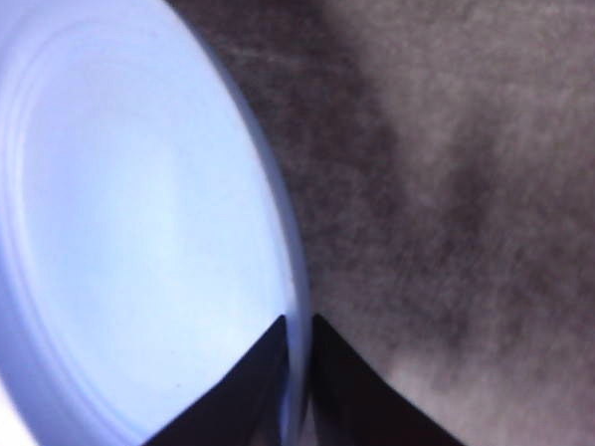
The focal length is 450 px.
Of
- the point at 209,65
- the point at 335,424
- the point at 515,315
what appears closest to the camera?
the point at 335,424

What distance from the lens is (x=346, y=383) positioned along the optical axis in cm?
8.5

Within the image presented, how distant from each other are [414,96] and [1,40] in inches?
5.90

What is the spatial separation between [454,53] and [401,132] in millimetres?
20

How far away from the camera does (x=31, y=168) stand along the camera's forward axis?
187mm

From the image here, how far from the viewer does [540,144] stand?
93 millimetres

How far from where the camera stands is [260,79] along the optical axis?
0.127m

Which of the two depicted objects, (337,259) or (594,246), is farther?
(337,259)

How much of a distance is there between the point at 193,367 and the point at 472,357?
0.091 m

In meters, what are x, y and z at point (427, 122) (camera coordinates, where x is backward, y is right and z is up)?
(-0.104, 0.030, 0.023)

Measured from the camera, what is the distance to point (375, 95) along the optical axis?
11.0 cm

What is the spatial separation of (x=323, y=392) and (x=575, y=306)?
0.056 metres

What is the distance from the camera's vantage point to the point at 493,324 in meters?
0.106

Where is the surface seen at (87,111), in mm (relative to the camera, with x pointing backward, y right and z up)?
(-158, -73, 39)

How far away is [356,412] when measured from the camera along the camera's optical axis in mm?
75

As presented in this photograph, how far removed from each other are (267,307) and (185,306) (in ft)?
0.119

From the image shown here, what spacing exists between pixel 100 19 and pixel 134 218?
0.210 ft

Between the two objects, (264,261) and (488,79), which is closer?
(488,79)

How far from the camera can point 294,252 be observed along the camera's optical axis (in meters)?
0.127

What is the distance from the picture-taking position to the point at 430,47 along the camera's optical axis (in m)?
0.101

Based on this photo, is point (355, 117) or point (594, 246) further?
point (355, 117)

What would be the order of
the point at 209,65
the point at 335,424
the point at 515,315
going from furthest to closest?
the point at 209,65, the point at 515,315, the point at 335,424

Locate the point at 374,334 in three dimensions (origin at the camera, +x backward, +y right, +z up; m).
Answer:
(-0.124, 0.021, -0.030)
